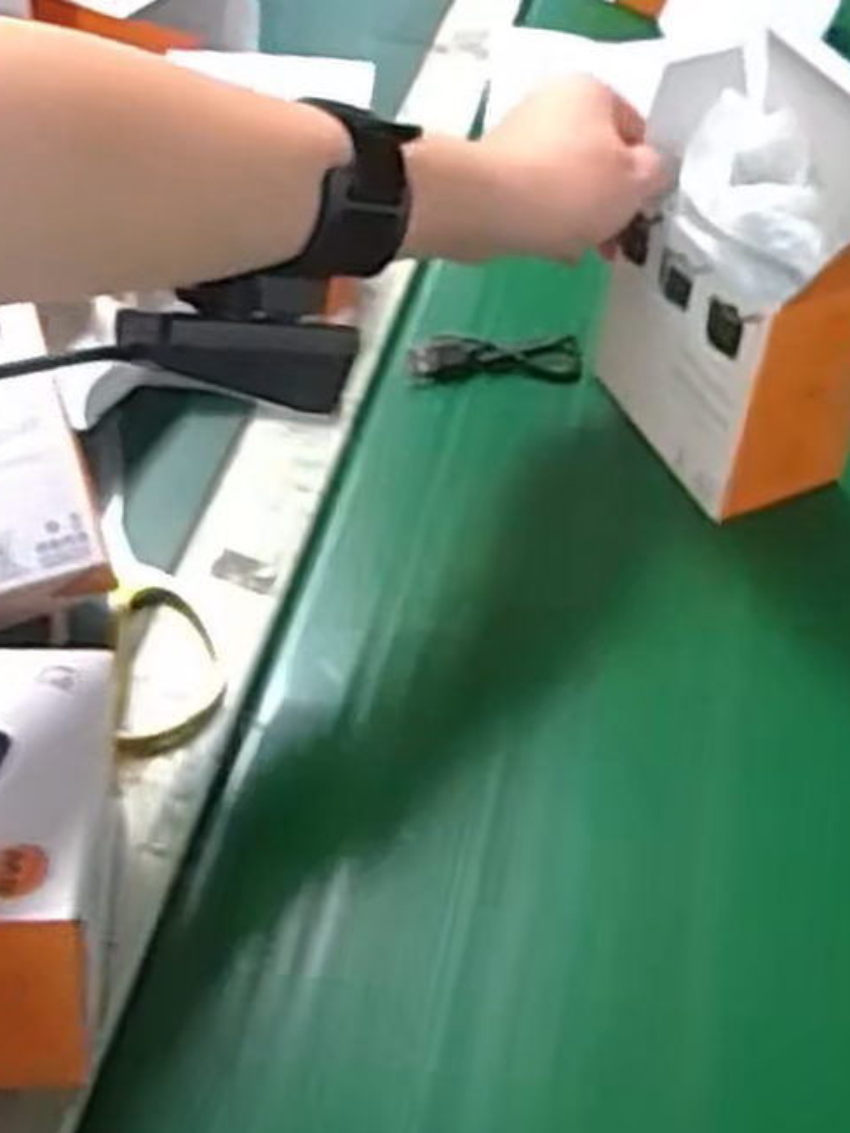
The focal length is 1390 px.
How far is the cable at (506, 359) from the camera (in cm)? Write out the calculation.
Edge pixels: (409, 360), (582, 362)
Physical size ≈ 7.5 cm
Size in the image = sqrt((582 - 409)^2 + (362 - 360)^2) = 173 px
Distance = focal length * physical size / size in the image = 1390 * 7.5 / 173 = 60.3 cm
